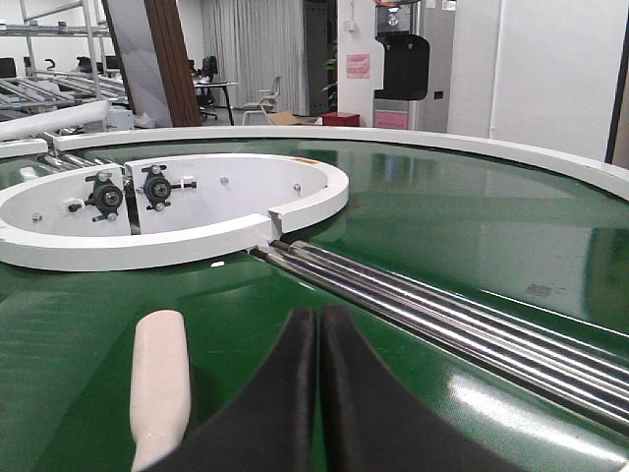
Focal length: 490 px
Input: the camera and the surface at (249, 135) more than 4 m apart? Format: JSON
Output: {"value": false}
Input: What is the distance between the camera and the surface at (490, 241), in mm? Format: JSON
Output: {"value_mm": 716}
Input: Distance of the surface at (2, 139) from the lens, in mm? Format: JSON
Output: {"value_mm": 1688}
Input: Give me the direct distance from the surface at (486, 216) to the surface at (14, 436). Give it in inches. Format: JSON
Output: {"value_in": 28.0}
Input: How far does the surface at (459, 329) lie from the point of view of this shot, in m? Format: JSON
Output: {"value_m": 0.484}
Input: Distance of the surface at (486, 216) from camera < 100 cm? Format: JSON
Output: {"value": true}
